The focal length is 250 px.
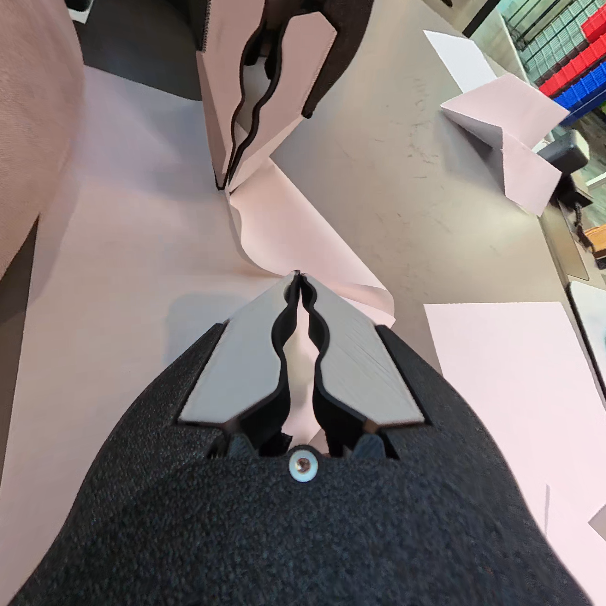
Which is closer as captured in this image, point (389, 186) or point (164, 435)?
point (164, 435)

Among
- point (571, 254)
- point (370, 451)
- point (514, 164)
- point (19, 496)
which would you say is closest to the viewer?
point (370, 451)

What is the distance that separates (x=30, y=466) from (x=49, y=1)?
8.37 inches

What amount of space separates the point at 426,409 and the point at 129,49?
277mm

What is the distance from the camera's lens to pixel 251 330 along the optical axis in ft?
0.306

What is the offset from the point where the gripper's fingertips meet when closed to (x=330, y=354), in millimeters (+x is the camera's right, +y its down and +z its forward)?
(9, 31, -69)

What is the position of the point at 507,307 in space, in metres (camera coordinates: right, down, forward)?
(0.235, 0.006, 0.292)

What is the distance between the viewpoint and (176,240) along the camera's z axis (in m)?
0.152

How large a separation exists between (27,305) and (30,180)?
0.055 m

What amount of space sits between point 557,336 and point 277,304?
39.8 cm

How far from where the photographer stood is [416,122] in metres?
0.327

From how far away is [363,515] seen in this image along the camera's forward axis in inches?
1.77

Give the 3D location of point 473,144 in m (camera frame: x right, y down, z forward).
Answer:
(0.260, -0.241, 0.387)

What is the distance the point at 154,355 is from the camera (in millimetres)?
131

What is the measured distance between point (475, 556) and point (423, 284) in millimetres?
226

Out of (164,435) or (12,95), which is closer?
(164,435)

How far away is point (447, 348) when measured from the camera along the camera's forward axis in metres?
0.228

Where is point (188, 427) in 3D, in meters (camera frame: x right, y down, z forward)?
(-0.029, 0.031, 0.063)

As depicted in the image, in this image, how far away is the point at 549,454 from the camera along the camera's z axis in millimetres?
247

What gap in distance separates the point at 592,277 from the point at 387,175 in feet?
1.504

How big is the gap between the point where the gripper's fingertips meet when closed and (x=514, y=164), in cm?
41.5

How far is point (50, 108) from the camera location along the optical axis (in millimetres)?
119

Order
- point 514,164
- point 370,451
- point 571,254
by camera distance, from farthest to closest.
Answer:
point 571,254
point 514,164
point 370,451

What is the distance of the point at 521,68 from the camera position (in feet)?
11.593

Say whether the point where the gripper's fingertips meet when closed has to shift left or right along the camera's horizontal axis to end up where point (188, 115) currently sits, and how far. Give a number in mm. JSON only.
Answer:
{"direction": "left", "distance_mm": 82}

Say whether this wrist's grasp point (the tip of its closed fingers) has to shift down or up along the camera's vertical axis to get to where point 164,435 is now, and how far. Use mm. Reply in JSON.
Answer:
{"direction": "down", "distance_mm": 46}
